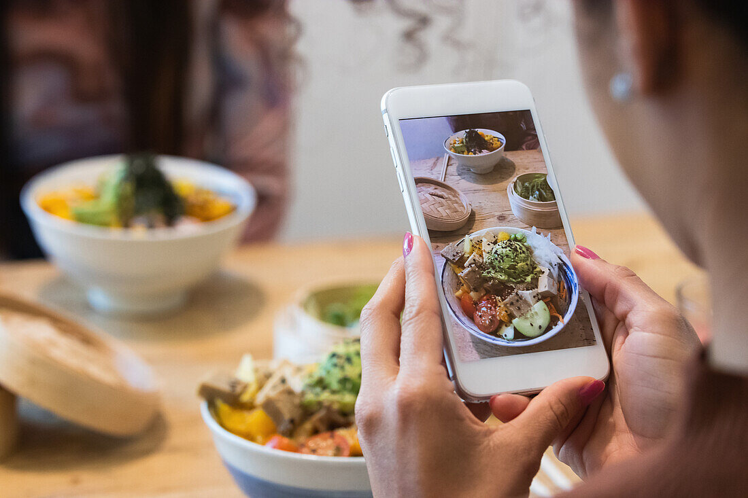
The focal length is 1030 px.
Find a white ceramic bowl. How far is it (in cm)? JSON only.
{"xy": [137, 252], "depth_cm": 73.2}
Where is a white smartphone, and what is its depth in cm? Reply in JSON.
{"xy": [494, 237], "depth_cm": 47.2}
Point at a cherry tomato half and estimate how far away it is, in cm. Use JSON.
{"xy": [327, 445], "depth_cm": 52.5}
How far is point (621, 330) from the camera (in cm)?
48.6
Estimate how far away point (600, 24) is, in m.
0.38
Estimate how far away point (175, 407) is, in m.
0.65
